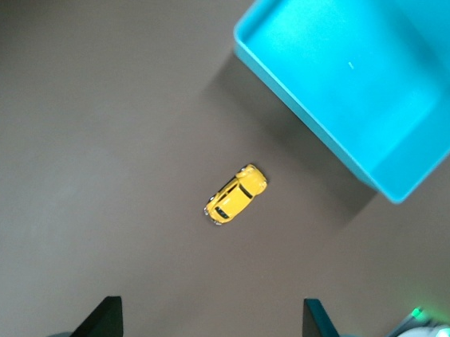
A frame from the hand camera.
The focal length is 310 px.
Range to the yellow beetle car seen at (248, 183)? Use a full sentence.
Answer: The yellow beetle car seen at (248, 183) is at a depth of 47.2 cm.
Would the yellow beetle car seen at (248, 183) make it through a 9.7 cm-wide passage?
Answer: Yes
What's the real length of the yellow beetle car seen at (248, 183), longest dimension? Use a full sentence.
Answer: The estimate for the length of the yellow beetle car seen at (248, 183) is 10.8 cm.
